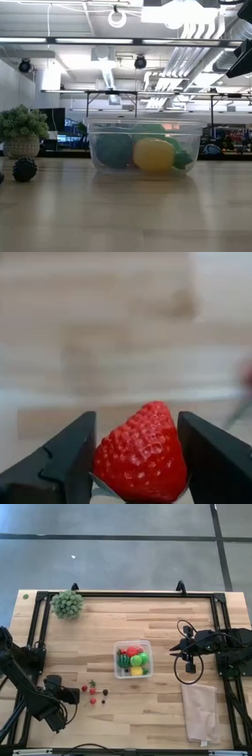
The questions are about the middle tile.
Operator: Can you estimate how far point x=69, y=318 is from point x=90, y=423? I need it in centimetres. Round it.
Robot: 7
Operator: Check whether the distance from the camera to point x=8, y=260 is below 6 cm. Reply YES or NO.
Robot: NO.
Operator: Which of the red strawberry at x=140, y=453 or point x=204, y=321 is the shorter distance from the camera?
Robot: red strawberry at x=140, y=453
